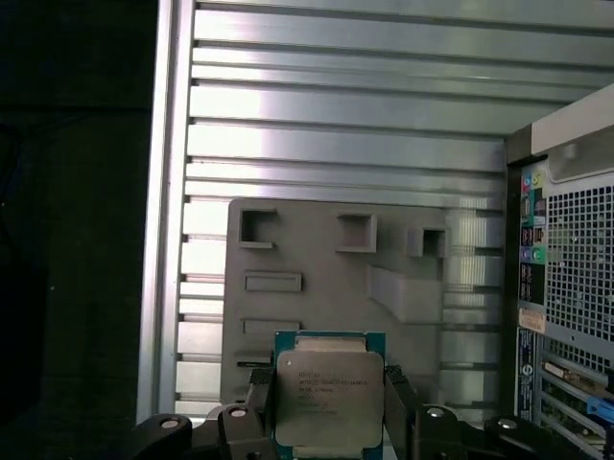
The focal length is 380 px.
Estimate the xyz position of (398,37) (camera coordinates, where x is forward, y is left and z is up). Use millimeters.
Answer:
(392, -97, 204)

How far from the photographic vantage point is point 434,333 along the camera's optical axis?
0.384 meters

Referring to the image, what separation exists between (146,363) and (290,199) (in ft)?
0.716

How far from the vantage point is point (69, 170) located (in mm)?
1197

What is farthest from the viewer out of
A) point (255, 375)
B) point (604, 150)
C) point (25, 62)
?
point (25, 62)

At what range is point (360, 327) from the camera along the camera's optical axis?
38.0cm

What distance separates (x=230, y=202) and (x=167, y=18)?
0.661ft

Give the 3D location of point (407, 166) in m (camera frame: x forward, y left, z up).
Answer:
(0.391, -0.105, 0.070)

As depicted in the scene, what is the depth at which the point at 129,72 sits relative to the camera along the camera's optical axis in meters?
1.197

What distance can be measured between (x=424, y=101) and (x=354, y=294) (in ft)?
0.697

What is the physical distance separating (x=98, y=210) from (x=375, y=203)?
1.088 m

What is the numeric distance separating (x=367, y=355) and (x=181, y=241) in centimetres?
28.0

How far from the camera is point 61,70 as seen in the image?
1.191m

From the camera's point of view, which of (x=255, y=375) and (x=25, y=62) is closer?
(x=255, y=375)

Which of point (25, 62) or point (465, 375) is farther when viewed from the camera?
point (25, 62)

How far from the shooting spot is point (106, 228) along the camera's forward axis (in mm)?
1198

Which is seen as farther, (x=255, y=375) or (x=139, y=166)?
(x=139, y=166)

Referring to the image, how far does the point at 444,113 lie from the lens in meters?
0.393

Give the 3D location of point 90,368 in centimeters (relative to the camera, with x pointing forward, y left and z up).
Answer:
(118.9, 67.6, -42.4)

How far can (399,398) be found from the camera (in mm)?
126

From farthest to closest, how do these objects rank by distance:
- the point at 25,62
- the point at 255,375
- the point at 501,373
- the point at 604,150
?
1. the point at 25,62
2. the point at 501,373
3. the point at 604,150
4. the point at 255,375

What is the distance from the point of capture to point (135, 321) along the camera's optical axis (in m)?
1.196

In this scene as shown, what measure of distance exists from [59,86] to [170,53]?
1.063 m
